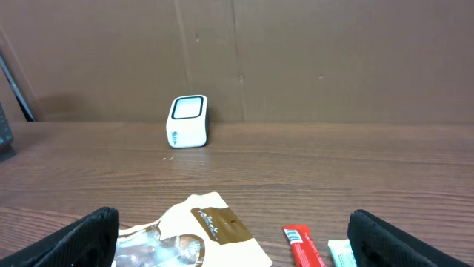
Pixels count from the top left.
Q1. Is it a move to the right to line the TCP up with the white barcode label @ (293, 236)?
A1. Yes.

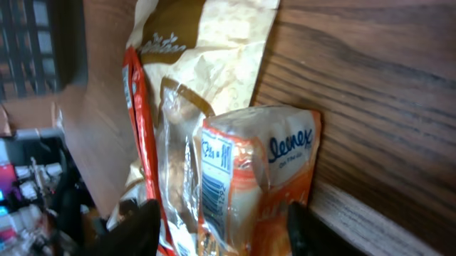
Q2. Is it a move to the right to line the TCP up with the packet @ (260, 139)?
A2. Yes.

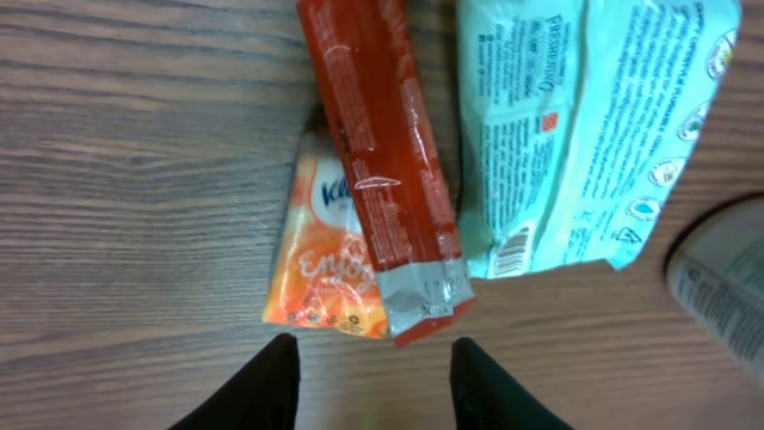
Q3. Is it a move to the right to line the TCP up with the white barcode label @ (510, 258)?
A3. Yes.

